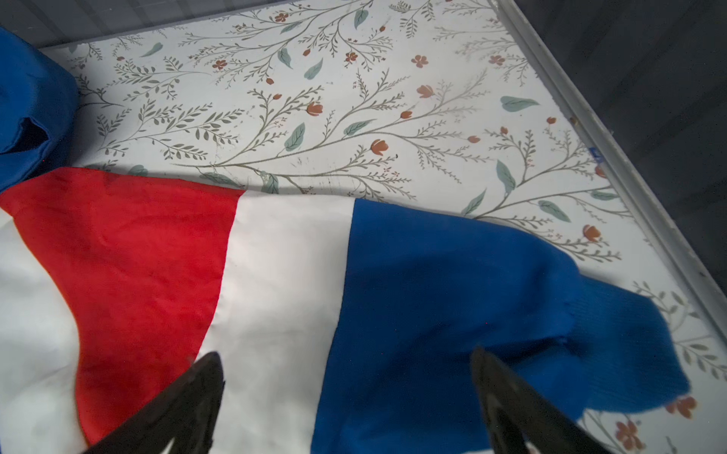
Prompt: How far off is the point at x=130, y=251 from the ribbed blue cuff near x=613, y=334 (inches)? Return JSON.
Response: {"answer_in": 12}

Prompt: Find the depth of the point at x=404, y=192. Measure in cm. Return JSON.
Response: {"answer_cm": 20}

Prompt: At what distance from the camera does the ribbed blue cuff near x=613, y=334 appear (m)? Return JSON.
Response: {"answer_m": 0.14}

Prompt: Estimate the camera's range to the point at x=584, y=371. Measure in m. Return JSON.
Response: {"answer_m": 0.13}

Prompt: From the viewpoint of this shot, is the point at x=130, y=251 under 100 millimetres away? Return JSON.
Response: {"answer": false}

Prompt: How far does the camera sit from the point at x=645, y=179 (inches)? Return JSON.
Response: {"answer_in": 9}

